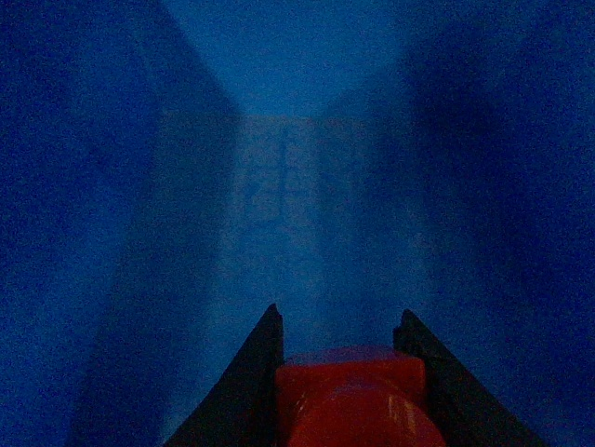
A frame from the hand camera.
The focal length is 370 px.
Prompt: How far away does the red block near [353, 396] sit from the point where this was shot?
Response: Maybe 6.4 centimetres.

Prompt: what is distance of the spot at [143, 323] to the camera
Response: Maybe 24.9 centimetres.

Prompt: The spot at [78, 220] or the spot at [153, 245], farther from camera?
Response: The spot at [153, 245], it's more distant.

Prompt: How far into the scene is the spot at [134, 43], counting from the camera?
Response: Depth: 28.3 centimetres.

Prompt: dist the red block near [353, 396] to the spot at [78, 220]?
Response: 20.9 centimetres

Prompt: From the camera, how far is the spot at [464, 255]?
Response: The depth is 28.7 centimetres.

Prompt: The spot at [384, 165] vs the spot at [470, 330], which is nearer the lens?
Response: That would be the spot at [470, 330].

